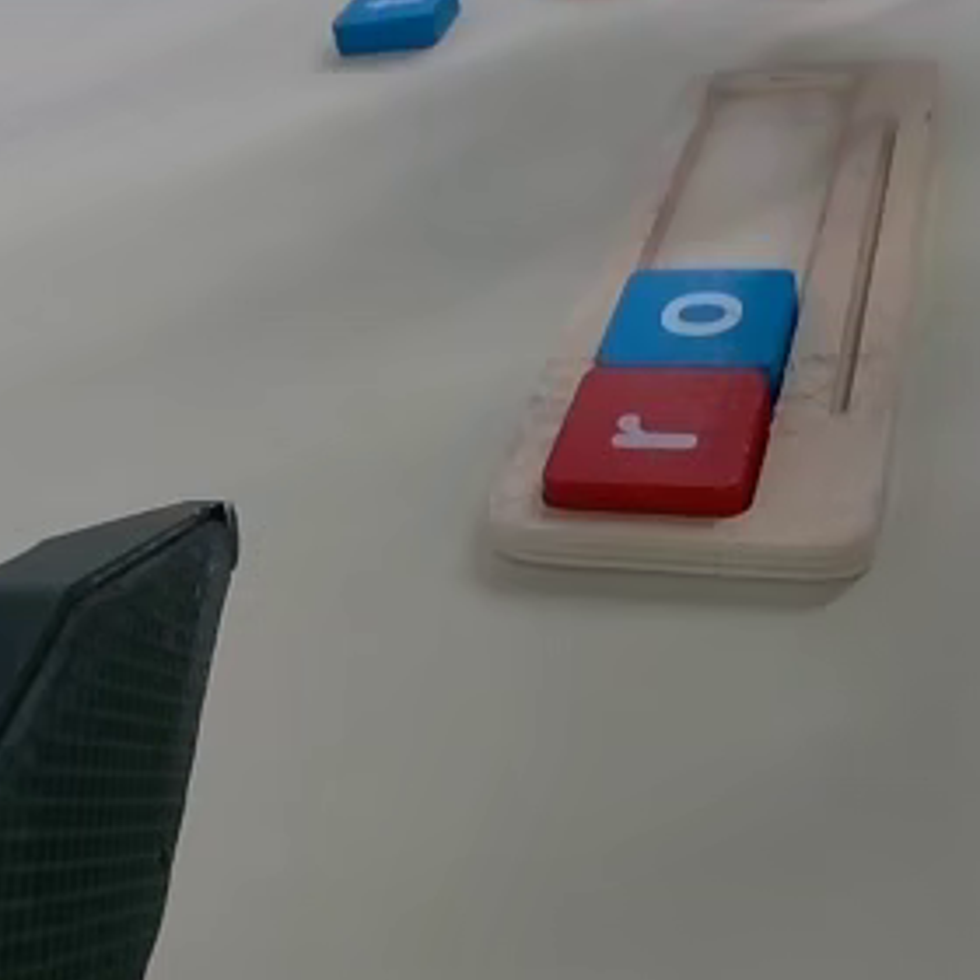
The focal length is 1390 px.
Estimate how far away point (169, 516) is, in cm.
9.5
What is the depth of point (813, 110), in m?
0.339
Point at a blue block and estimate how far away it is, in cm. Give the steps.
Position in the image: (411, 12)
Edges: (333, 24), (455, 12)
Size in pixels = sqrt((455 - 333)^2 + (24 - 12)^2) = 123 px
True size ≈ 3.7 cm
Distance from the camera = focal length * true size / size in pixels = 1390 * 3.7 / 123 = 41.8 cm
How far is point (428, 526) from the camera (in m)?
0.245
